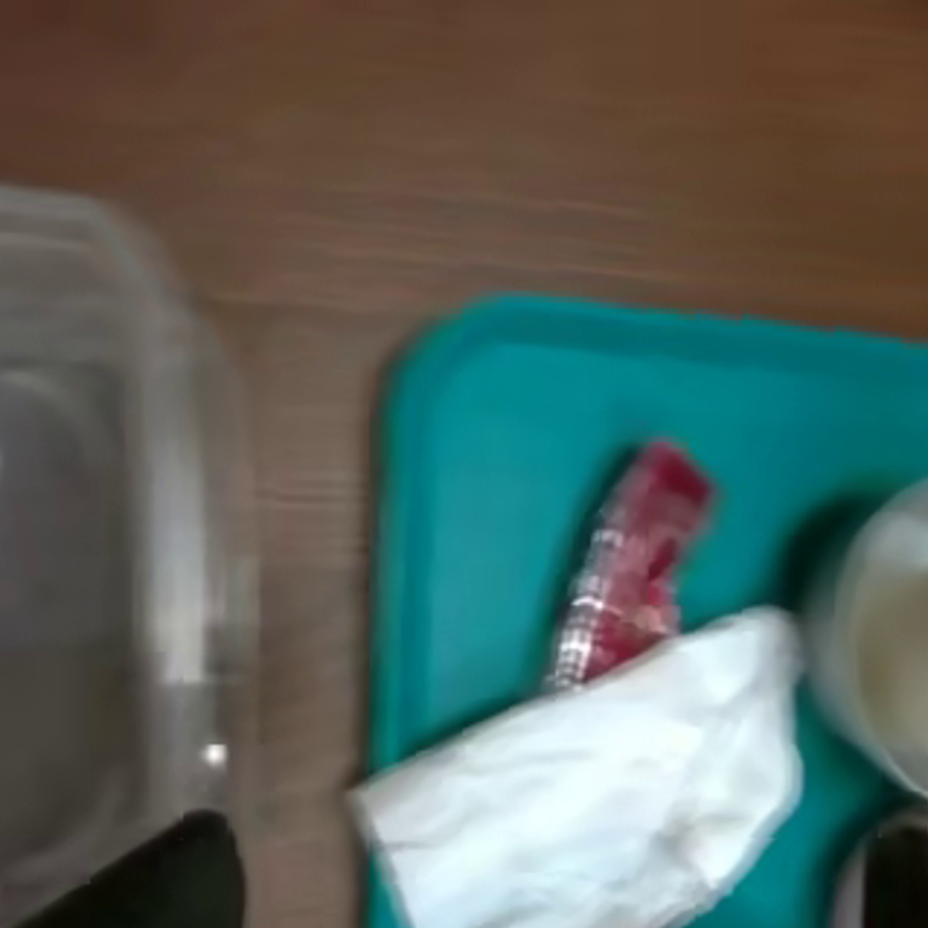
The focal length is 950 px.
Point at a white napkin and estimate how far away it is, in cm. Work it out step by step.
Pixel: (565, 830)
Edge pixels: (405, 912), (793, 718)
Size in pixels = √((793 − 405)² + (912 − 718)²) = 434 px
True size ≈ 15.2 cm
Depth = focal length × true size / size in pixels = 950 × 15.2 / 434 = 33.3 cm
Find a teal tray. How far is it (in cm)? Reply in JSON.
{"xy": [818, 417], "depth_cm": 37.8}
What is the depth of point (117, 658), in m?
0.285
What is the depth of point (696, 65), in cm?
37.0
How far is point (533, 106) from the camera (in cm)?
34.6
